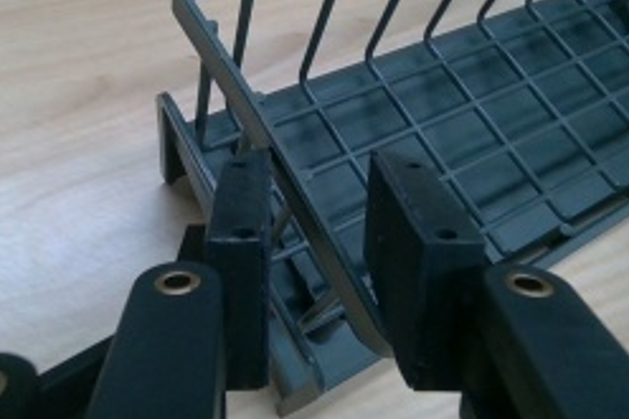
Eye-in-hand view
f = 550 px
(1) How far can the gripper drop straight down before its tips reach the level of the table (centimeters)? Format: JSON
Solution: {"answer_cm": 9.0}
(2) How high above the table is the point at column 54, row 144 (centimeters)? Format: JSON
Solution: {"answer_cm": 0.0}
